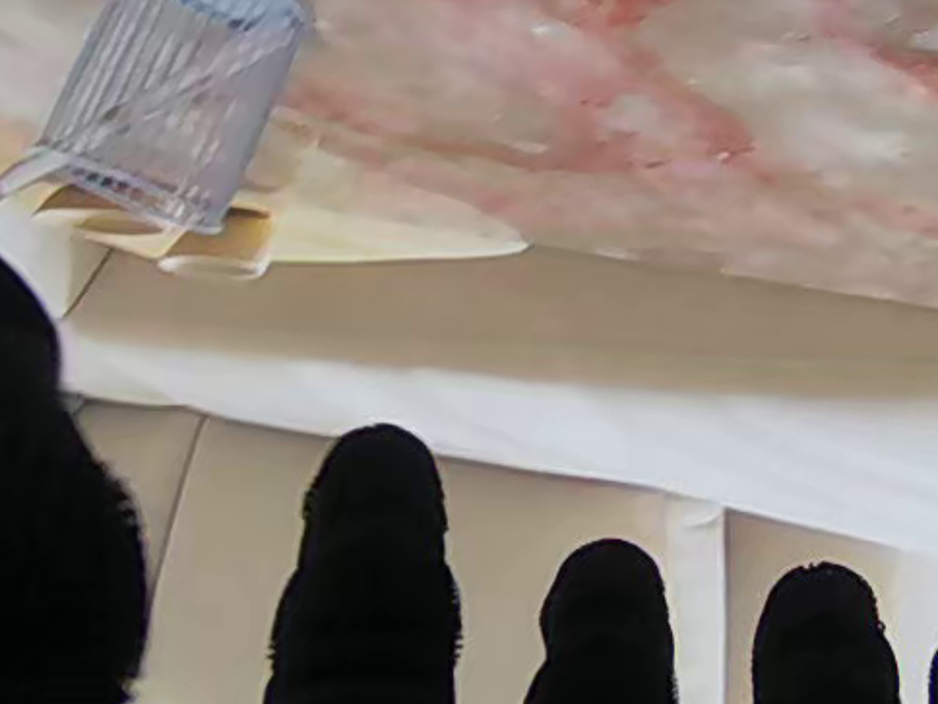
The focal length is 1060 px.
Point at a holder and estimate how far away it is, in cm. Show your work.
Location: (175, 82)
Edges: (88, 43), (265, 122)
Size in the image = sqrt((265 - 88)**2 + (122 - 43)**2) = 194 px
Real size ~ 8.0 cm
Distance from the camera = focal length * real size / size in the image = 1060 * 8.0 / 194 = 43.7 cm
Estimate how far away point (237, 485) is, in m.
0.774
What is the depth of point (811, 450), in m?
0.569
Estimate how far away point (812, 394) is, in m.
0.582
